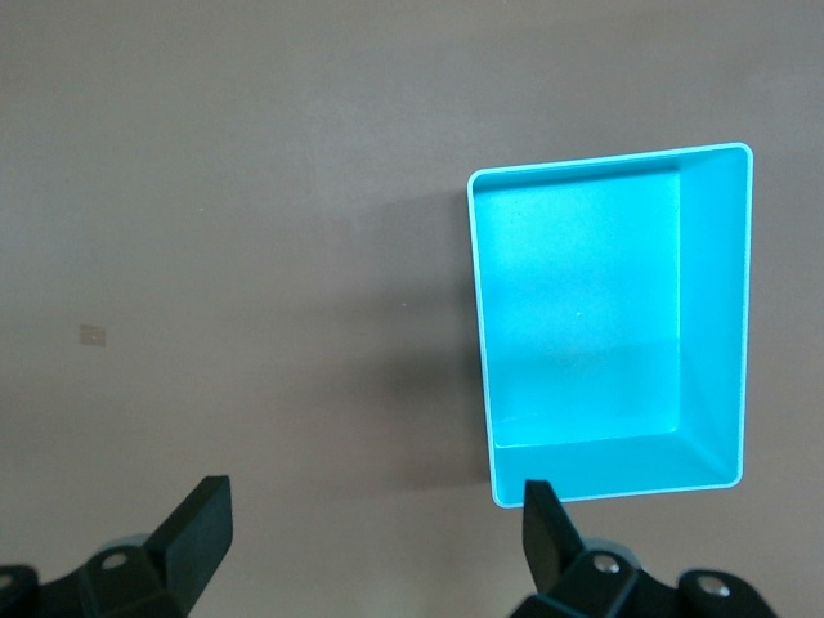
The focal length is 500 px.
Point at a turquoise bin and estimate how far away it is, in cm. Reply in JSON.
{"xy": [610, 258], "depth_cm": 53.0}
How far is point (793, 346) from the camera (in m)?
0.548
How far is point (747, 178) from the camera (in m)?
0.415
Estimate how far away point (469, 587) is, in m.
0.619
